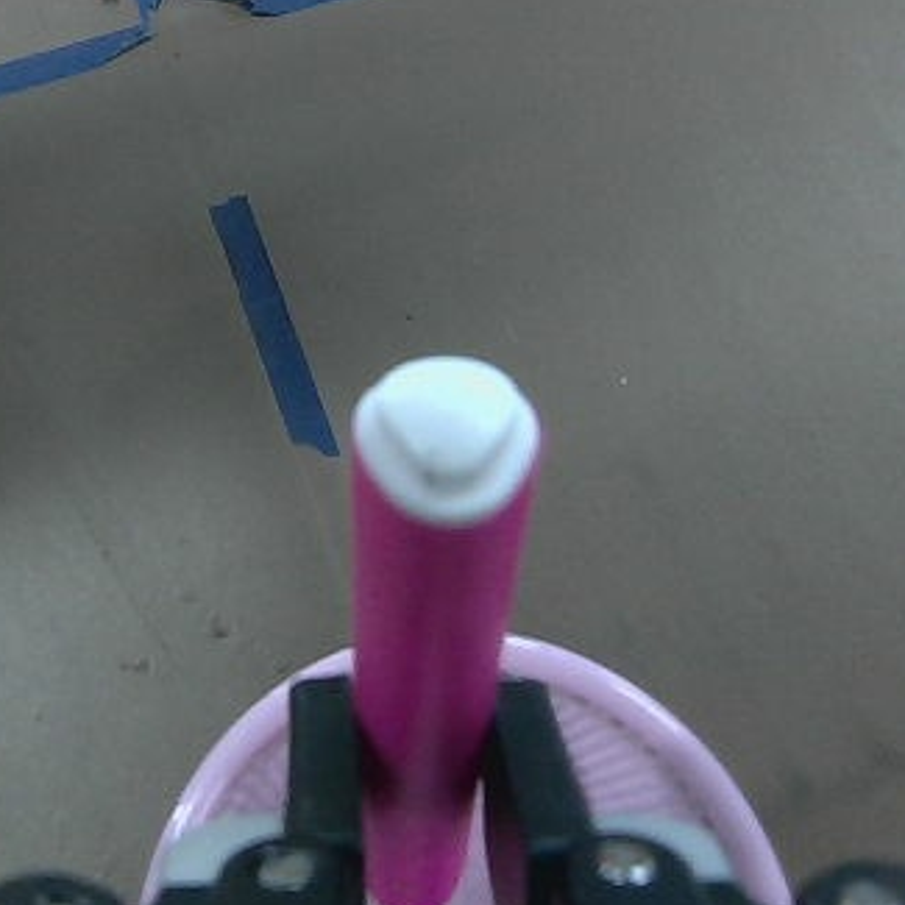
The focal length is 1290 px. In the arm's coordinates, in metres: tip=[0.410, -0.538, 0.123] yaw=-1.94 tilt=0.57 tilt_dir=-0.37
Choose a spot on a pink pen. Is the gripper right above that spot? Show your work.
Pink pen: pixel (433, 630)
Spot straight below the gripper: (420, 774)
Error right in the image ≈ -0.001 m
Error up in the image ≈ 0.007 m
Image right, in the arm's axes = (cos(yaw), sin(yaw)) = (cos(-1.94), sin(-1.94)) = (-0.361, -0.933)
Image up, in the arm's axes = (-sin(yaw), cos(yaw)) = (0.933, -0.361)
Move = error right × image right + error up × image up = -0.001 × (-0.361, -0.933) + 0.007 × (0.933, -0.361) = (0.007, -0.002) m
Goal = tip + move = (0.410, -0.538) + (0.007, -0.002) = (0.417, -0.540) m
Distance to move = √(0.007² + (-0.002)²) = 0.007 m
Lined up (within 0.02 m)? 0.007 < 0.02, so yes
